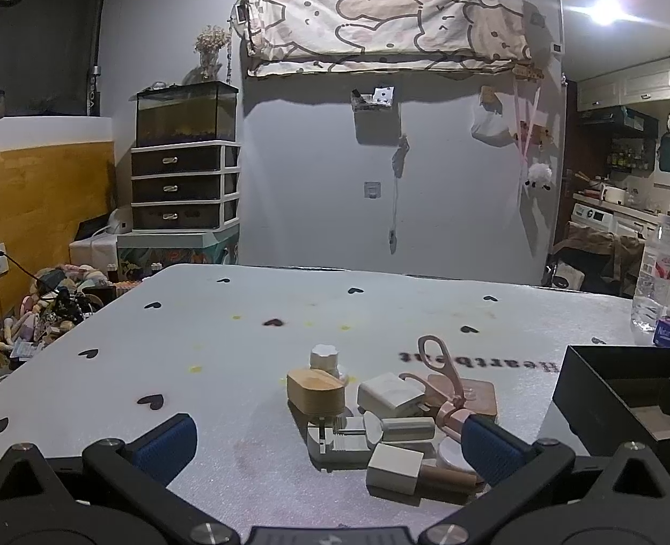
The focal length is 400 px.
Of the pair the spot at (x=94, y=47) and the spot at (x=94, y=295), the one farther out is the spot at (x=94, y=47).
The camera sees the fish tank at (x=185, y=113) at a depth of 1137 mm.
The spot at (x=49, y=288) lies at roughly 900 mm from the camera.
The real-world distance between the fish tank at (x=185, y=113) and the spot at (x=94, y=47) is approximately 675 mm.
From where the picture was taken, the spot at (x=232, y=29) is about 1203 mm away.
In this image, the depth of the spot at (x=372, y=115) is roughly 1255 mm.
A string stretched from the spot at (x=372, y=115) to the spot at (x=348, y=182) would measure 244 mm.
